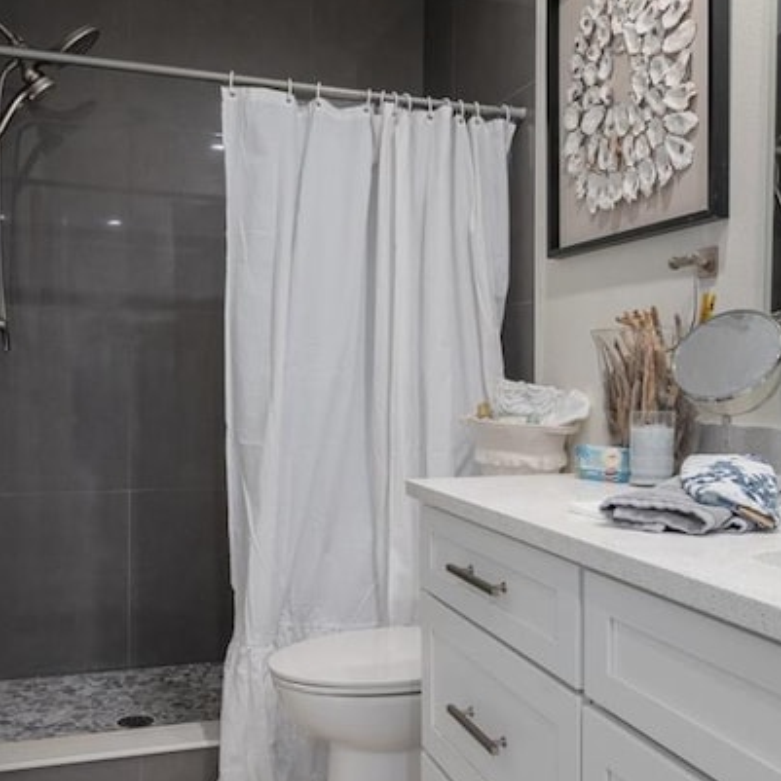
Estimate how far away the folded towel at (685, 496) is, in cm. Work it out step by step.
Endpoints: (605, 499), (780, 499)
True size ≈ 24.4 cm
Size in pixels = 780 - 605 = 175 px
Focal length ≈ 1130 px
Depth = focal length * true size / size in pixels = 1130 * 24.4 / 175 = 157.6 cm
